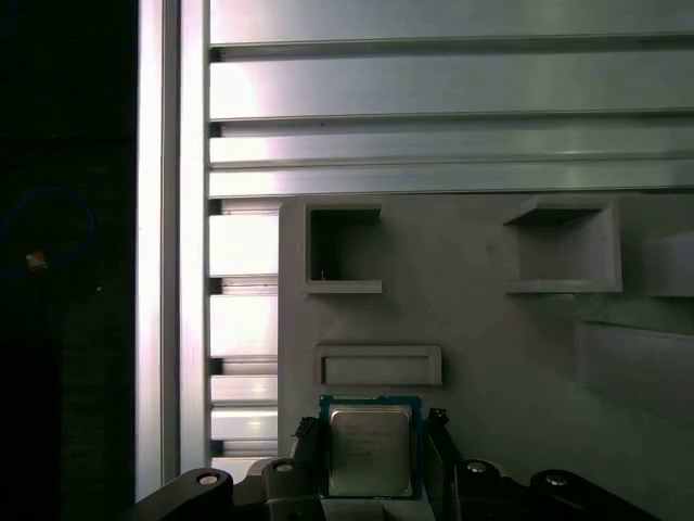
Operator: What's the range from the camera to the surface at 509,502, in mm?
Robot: 98
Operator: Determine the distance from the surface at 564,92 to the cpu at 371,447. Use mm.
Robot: 195
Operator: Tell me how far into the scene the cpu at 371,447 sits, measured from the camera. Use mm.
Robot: 152
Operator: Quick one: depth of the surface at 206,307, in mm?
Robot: 216
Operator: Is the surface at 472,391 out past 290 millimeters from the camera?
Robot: nope
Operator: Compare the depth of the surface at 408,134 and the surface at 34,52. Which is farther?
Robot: surface at 34,52
